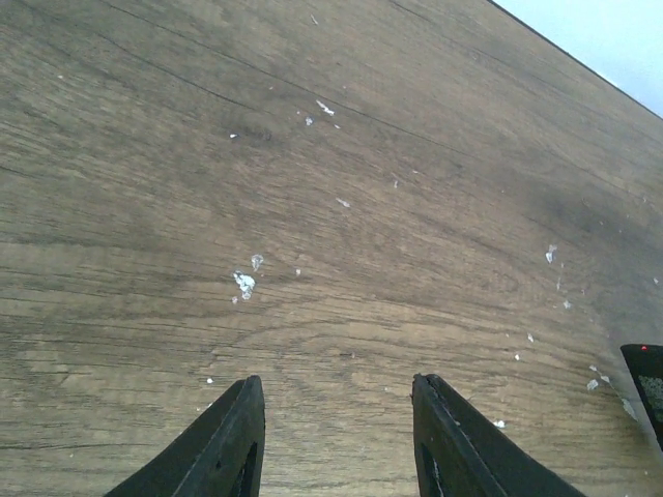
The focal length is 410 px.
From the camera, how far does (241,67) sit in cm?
26.0

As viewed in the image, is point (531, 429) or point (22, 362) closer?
point (22, 362)

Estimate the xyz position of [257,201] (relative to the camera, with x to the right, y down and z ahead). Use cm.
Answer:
(-4.5, -2.9, 23.6)

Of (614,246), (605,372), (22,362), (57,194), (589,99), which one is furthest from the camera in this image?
(589,99)

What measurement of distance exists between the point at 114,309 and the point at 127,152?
3.21 inches

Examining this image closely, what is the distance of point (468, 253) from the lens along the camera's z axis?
1.011 feet

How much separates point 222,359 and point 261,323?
0.090ft

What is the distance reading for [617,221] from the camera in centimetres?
43.6

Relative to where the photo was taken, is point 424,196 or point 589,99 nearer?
point 424,196

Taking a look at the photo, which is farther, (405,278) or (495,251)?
(495,251)

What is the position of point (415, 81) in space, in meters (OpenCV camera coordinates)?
(0.068, -0.144, 0.340)

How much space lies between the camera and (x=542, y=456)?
28.3 centimetres

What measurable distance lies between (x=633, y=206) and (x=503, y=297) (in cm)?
27.7

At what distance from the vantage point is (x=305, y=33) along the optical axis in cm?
29.5

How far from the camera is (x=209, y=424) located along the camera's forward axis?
71 millimetres

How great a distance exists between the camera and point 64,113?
0.20 m

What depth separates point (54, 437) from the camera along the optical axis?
0.530 feet

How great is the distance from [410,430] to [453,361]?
2.21 inches

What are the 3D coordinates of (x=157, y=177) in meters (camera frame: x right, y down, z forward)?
(-0.093, -0.039, 0.212)

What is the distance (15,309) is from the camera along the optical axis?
0.550ft

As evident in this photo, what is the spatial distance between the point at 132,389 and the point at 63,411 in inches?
1.02

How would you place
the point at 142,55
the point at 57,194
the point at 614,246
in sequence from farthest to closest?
1. the point at 614,246
2. the point at 142,55
3. the point at 57,194

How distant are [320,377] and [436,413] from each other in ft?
0.51
